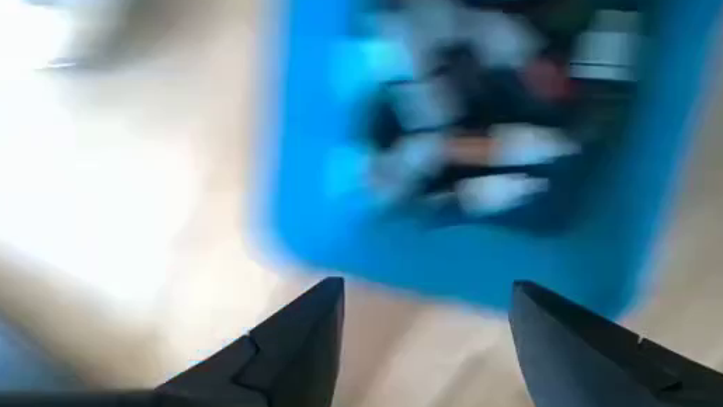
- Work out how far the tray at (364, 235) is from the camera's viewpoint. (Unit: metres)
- about 0.184 m
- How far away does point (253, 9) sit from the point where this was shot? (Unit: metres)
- about 0.209 m
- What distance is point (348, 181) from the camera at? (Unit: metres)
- about 0.195 m
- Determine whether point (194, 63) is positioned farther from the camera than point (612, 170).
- yes
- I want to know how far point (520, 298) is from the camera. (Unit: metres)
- about 0.096 m
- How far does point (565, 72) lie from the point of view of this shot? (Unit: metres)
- about 0.161 m
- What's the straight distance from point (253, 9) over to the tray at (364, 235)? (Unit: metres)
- about 0.113 m
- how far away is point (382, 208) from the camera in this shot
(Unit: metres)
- about 0.192 m
